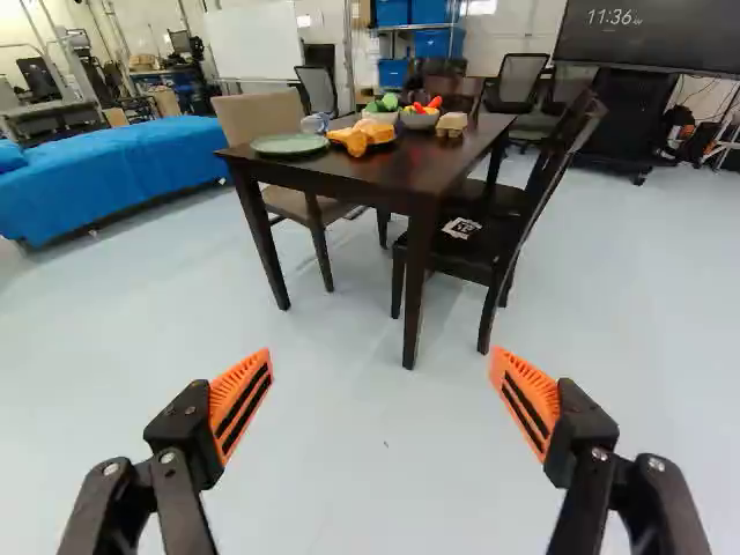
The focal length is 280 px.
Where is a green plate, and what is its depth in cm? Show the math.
Position in the image: (271, 147)
Edges: (252, 147), (328, 142)
Apparent span = sqrt((328 - 252)^2 + (147 - 142)^2) = 76 px
Real span: about 24.7 cm
Distance = focal length * real span / apparent span = 280 * 24.7 / 76 = 91.0 cm
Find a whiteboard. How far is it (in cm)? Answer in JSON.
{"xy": [256, 45], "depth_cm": 405.5}
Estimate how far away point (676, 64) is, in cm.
230.3
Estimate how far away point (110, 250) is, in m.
1.807
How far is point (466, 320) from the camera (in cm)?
130.8
